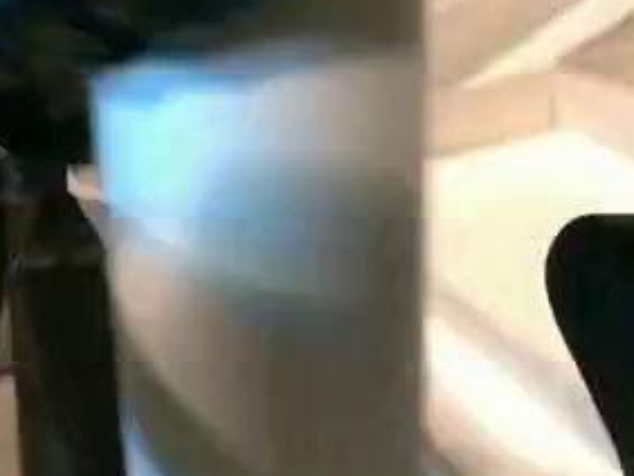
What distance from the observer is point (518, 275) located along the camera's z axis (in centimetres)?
32.7

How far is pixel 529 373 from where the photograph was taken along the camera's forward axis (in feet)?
0.97

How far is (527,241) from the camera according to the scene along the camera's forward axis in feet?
1.11

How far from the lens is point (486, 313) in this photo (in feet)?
1.04

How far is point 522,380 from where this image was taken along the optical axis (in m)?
0.30

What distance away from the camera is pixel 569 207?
0.35m
